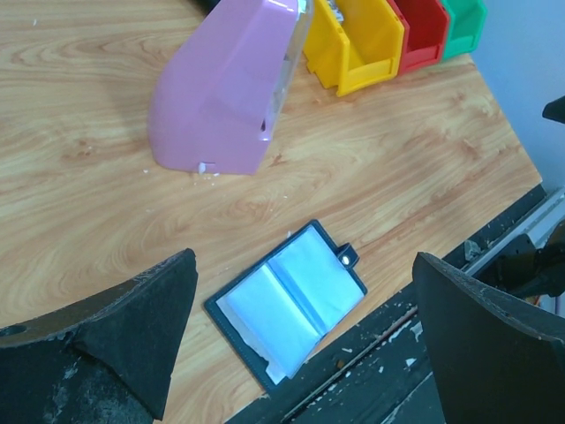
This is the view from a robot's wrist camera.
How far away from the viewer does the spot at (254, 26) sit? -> 24.8 centimeters
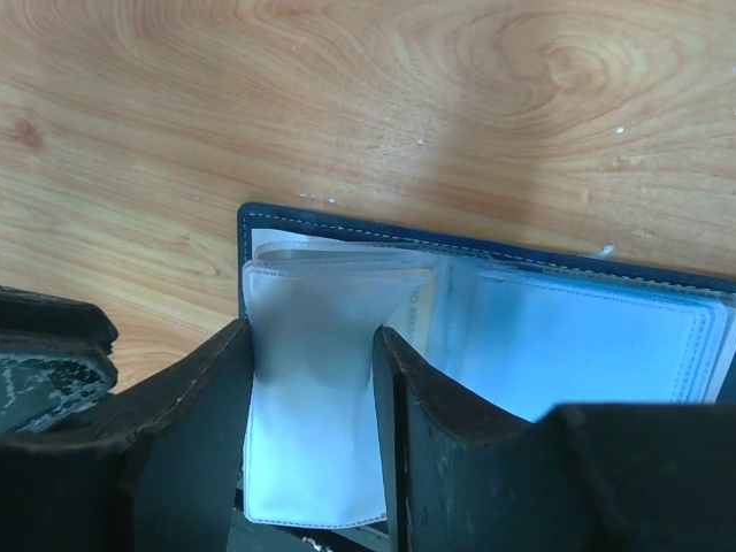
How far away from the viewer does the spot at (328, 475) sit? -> 15.1 centimeters
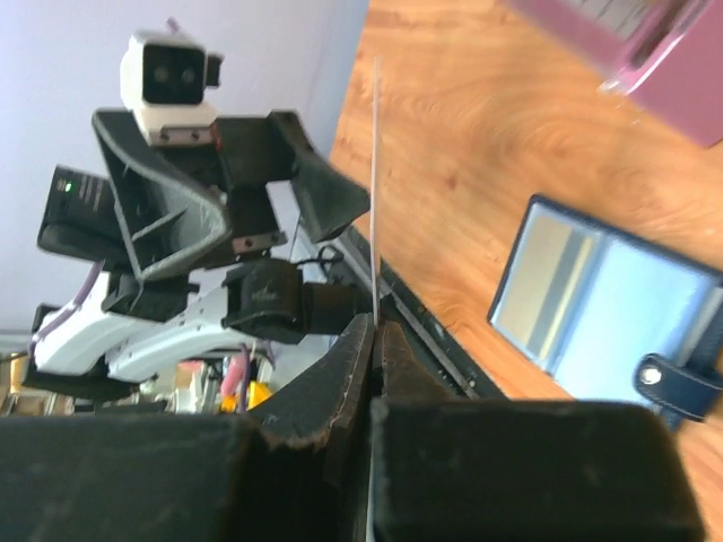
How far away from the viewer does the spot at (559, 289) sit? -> 29.8 centimeters
